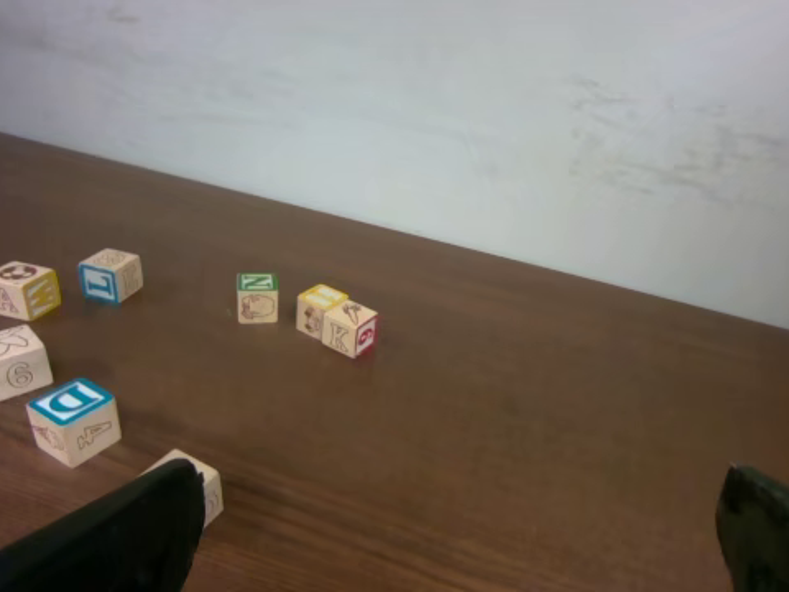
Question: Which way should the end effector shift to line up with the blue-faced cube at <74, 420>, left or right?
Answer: Left.

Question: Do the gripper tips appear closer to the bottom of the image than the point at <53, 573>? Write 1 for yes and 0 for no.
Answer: 0.

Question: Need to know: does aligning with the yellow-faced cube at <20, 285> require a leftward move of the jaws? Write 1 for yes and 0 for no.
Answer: 1

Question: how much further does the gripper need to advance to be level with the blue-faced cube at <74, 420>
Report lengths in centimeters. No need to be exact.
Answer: 15 centimeters.

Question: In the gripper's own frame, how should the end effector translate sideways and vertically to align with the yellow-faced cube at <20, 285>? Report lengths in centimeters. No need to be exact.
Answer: Left 31 centimeters, down 8 centimeters.

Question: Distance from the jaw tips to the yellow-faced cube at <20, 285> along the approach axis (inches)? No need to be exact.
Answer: 10 inches.

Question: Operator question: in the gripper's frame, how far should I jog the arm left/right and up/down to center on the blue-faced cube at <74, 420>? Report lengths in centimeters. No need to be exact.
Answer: Left 20 centimeters, down 10 centimeters.

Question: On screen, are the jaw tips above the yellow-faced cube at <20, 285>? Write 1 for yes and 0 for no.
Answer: 0.

